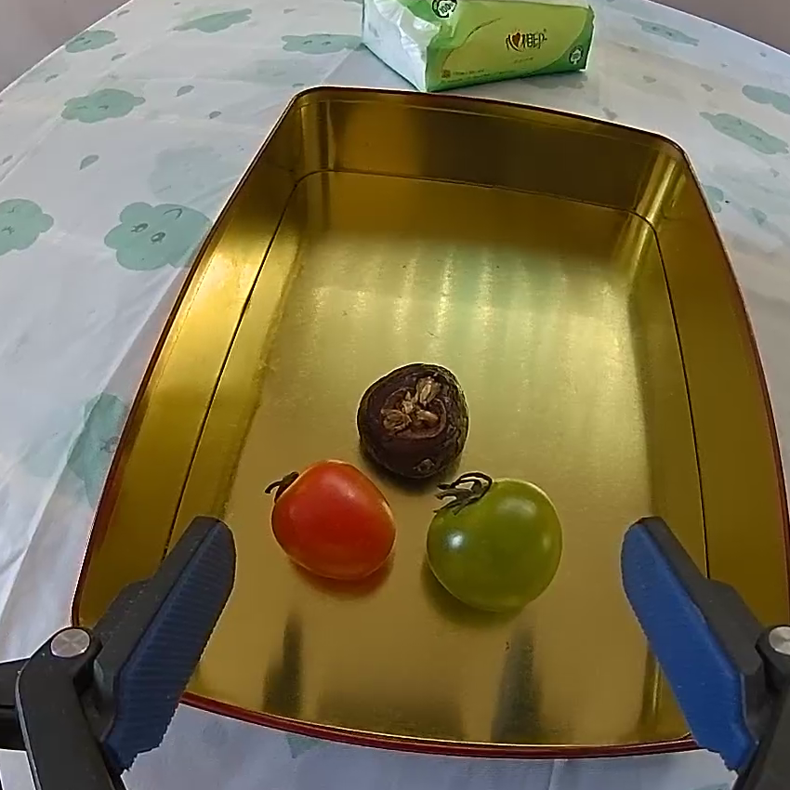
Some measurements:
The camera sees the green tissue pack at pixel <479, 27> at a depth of 30 centimetres.
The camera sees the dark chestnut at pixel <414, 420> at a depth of 17 centimetres.
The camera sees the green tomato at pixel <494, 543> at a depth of 14 centimetres.
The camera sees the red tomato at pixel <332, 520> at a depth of 15 centimetres.
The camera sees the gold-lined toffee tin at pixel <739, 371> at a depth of 17 centimetres.
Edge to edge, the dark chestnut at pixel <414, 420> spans 3 centimetres.
